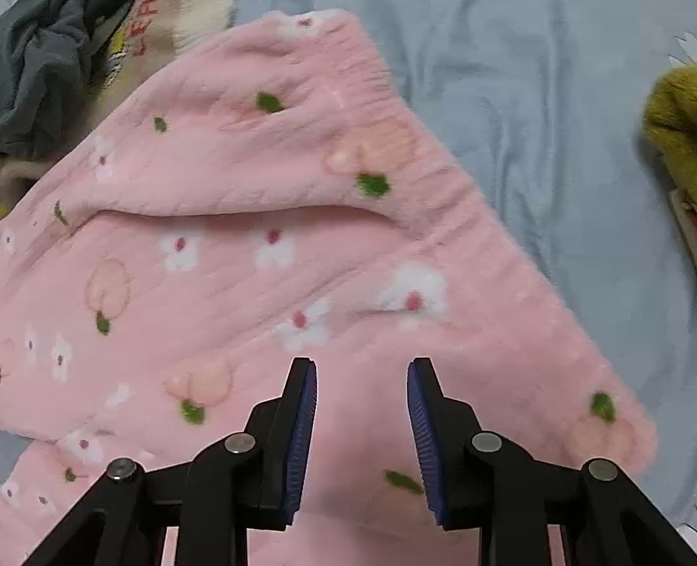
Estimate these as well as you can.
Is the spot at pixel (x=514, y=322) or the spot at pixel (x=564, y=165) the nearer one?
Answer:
spot at pixel (x=514, y=322)
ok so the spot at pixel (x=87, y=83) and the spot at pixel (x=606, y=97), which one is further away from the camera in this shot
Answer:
spot at pixel (x=87, y=83)
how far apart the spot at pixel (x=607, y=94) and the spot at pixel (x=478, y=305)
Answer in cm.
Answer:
15.0
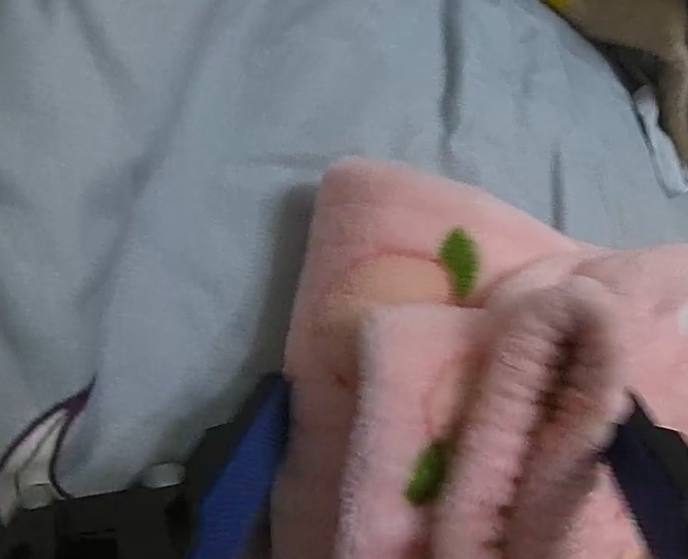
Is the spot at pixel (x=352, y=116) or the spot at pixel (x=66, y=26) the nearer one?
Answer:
spot at pixel (x=66, y=26)
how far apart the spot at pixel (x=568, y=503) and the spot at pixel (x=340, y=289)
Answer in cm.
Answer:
7.3
